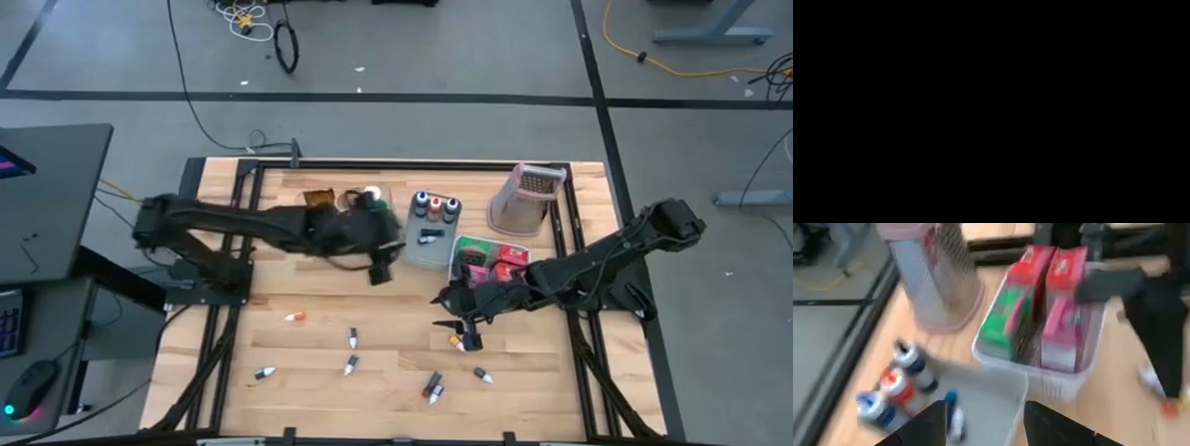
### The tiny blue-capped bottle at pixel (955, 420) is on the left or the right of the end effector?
left

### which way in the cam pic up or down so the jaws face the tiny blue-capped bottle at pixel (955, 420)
down

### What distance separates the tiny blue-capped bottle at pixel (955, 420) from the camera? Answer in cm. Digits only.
38.0

